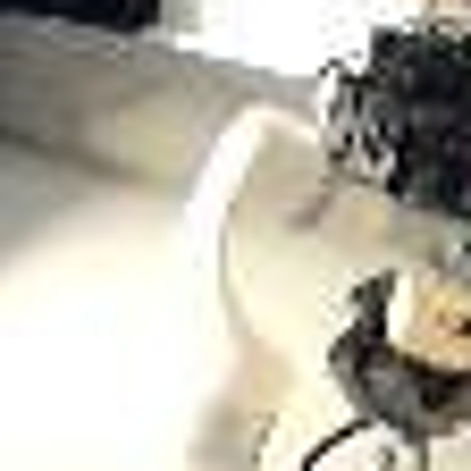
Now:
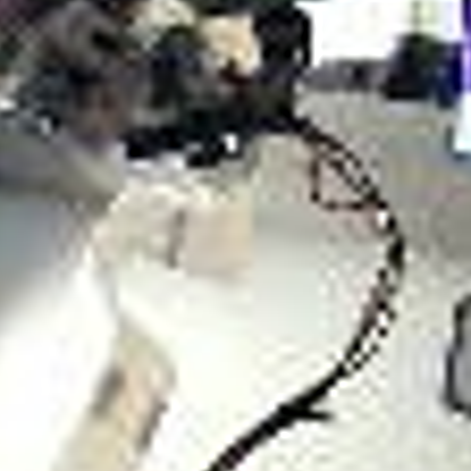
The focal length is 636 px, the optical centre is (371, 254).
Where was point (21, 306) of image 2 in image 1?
[15, 260]
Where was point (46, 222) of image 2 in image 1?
[48, 180]
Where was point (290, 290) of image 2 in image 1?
[288, 275]
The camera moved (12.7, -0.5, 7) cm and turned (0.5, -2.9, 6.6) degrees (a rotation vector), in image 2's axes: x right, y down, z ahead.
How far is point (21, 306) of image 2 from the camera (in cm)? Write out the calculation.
In image 1: (15, 260)
Lens distortion: too large to triangulate
Depth by eye ≈ 241.0 cm
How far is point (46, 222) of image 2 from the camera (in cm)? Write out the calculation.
In image 1: (48, 180)
Lens distortion: too large to triangulate
Depth by eye ≈ 274.7 cm
